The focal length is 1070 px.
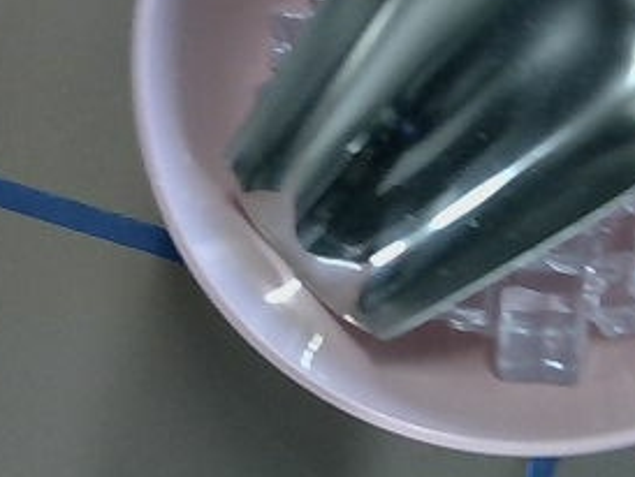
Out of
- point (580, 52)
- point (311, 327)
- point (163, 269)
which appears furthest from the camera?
point (163, 269)

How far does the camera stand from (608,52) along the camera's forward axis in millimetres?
260

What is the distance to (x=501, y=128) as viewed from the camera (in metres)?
0.275

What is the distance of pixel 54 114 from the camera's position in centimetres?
37.9

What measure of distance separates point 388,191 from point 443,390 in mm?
58

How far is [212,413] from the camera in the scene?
373 millimetres

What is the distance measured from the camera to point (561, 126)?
26.9cm

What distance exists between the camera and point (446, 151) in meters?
0.282

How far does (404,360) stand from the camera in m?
0.311

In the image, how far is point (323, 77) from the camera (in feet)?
0.943

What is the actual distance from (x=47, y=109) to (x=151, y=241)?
0.059 metres

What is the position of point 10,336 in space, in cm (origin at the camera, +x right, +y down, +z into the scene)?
(-10.8, 3.5, 38.2)

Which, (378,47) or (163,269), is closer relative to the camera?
(378,47)

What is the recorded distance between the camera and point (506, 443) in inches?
10.38

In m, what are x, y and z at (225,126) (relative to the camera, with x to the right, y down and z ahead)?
(-0.026, -0.033, 0.313)

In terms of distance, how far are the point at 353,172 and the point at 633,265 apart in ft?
0.287

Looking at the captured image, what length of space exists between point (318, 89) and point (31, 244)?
0.468 feet

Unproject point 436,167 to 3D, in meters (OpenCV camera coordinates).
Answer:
(0.032, -0.019, 0.284)

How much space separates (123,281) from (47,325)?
31 mm

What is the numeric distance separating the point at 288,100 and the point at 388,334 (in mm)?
70

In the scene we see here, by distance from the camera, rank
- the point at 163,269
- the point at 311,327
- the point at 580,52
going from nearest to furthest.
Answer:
the point at 580,52
the point at 311,327
the point at 163,269

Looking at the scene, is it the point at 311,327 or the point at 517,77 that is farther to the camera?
the point at 311,327
